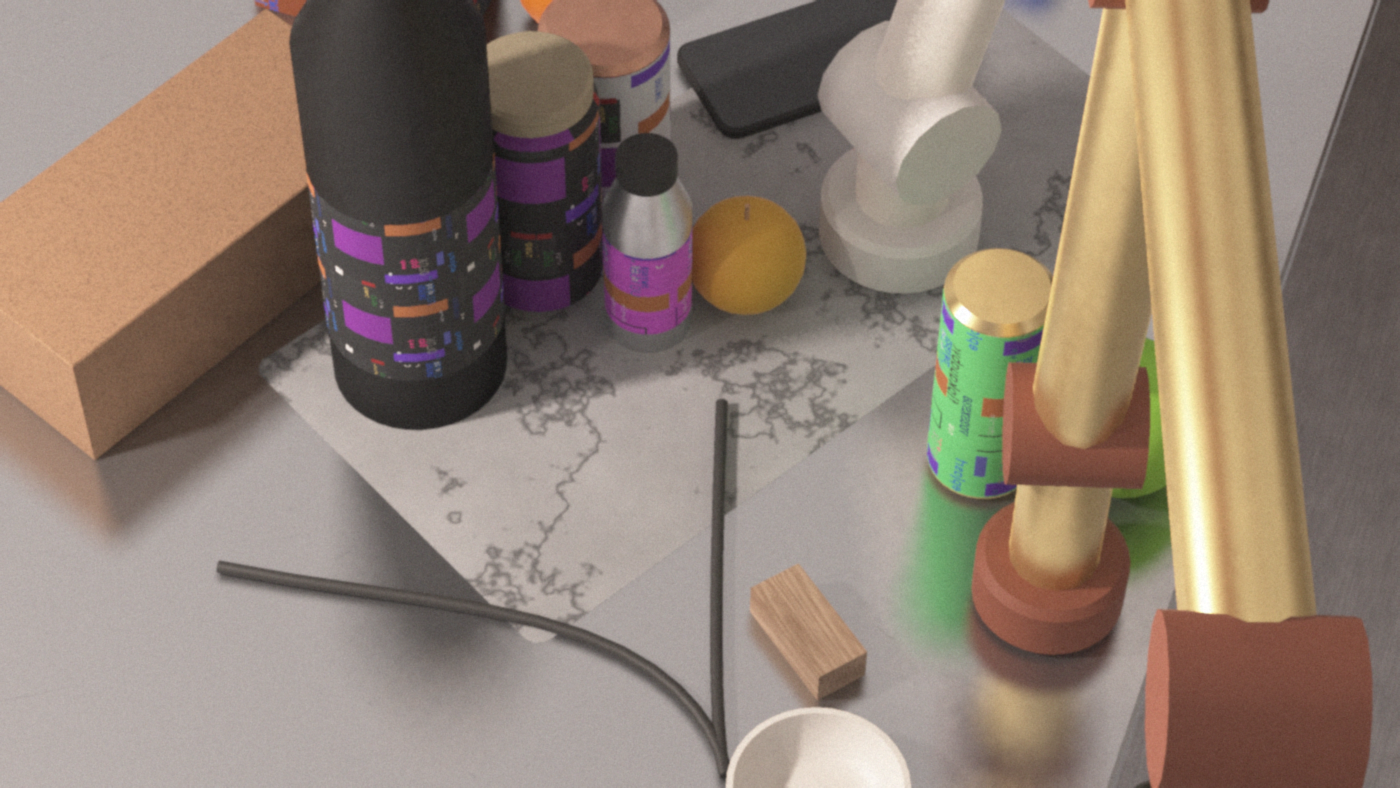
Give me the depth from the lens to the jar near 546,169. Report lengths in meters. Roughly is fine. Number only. 1.5
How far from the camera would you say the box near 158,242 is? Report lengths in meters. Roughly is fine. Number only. 1.5
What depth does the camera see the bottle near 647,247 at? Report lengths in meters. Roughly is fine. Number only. 1.5
